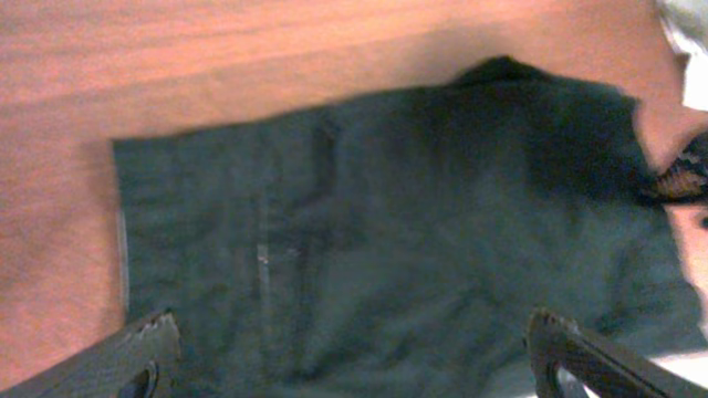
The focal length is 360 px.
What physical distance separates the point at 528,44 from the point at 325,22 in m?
0.261

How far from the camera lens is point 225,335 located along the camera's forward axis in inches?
10.66

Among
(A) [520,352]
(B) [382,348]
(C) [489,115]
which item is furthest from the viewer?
(C) [489,115]

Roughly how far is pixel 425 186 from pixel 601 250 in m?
0.199

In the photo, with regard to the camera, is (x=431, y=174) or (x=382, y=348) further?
(x=431, y=174)

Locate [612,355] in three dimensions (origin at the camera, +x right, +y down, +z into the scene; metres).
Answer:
(0.048, 0.029, 0.067)

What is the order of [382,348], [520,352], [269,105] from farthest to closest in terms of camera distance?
1. [269,105]
2. [520,352]
3. [382,348]

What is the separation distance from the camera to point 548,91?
0.420 m

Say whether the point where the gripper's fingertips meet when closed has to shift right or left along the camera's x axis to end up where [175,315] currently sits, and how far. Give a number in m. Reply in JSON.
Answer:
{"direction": "left", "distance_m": 0.135}

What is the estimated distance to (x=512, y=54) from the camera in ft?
1.460

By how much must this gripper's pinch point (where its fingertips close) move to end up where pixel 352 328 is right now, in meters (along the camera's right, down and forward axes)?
(-0.002, 0.071, 0.196)

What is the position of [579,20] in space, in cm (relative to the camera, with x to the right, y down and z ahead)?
(31.3, -25.1, 49.7)

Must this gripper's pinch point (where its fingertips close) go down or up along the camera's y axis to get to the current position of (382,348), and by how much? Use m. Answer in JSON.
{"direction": "down", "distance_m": 0.087}

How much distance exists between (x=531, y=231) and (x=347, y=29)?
294 millimetres

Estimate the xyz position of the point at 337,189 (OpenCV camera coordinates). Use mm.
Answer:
(-16, -10, 332)

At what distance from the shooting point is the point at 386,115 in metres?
0.372

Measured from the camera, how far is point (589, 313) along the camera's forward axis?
34.2 centimetres

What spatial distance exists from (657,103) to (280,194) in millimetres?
505

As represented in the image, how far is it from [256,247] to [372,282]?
0.102 m

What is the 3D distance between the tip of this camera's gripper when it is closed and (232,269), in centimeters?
21.8

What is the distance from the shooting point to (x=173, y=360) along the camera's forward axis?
0.095 meters

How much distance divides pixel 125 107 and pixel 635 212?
1.750 ft

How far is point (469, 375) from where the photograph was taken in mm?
297

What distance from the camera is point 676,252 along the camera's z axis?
0.388 meters

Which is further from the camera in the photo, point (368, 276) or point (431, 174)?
point (431, 174)

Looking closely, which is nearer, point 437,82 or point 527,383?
point 527,383

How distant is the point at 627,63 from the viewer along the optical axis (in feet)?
1.594
